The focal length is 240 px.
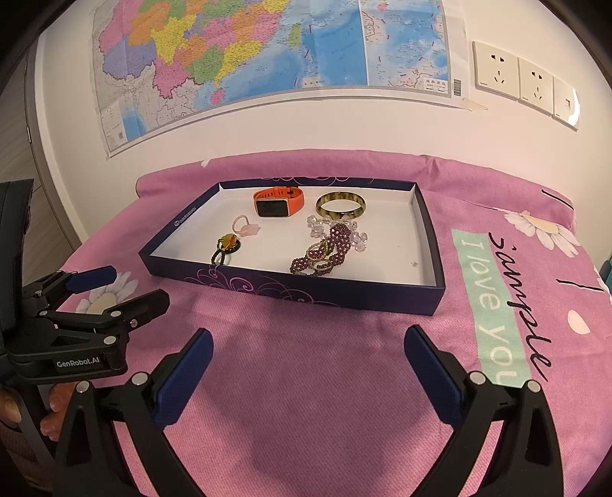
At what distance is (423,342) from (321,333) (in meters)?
0.085

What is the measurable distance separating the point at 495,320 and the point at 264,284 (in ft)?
0.634

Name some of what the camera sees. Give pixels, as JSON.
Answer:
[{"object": "bead bracelet", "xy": [332, 249]}]

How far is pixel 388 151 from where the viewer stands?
34.0 cm

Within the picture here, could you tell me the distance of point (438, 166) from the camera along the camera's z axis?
311mm

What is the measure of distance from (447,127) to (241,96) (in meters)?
0.363

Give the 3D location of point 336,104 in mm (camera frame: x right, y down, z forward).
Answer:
(47, -260, 314)

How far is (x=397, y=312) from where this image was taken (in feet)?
0.534

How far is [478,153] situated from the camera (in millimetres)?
284

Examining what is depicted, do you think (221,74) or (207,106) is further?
(207,106)

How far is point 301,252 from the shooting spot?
23.0 cm

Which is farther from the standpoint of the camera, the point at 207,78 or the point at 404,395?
the point at 207,78

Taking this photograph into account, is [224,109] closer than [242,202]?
No

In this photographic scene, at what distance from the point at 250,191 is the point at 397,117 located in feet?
0.865

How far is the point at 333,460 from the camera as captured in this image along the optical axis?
95mm

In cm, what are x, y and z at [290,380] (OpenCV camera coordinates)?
(-1.1, 7.5, 13.7)

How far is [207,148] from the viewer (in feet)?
1.395

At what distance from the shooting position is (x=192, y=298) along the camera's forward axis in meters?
0.200
